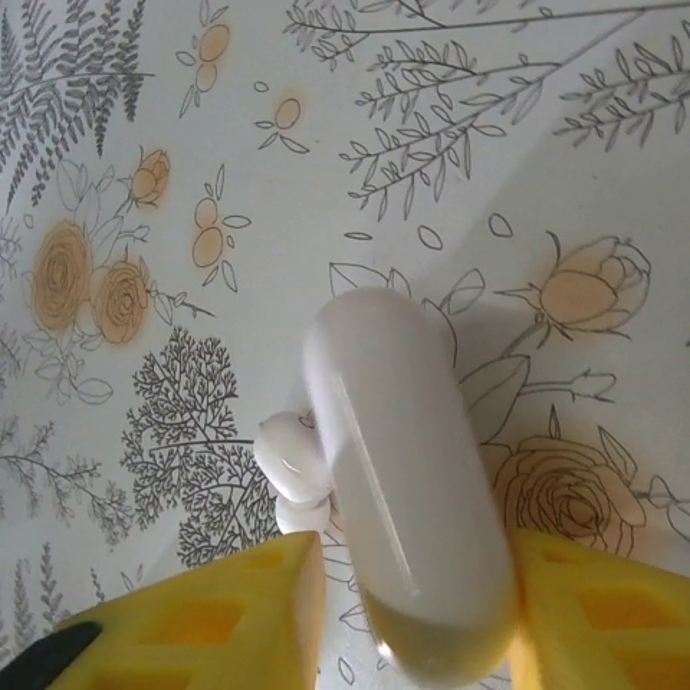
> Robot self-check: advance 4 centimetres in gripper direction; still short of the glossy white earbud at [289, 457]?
Nope
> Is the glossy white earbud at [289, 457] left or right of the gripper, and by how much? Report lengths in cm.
Left: 2.5 centimetres
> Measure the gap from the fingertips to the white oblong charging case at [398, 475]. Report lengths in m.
0.019 metres
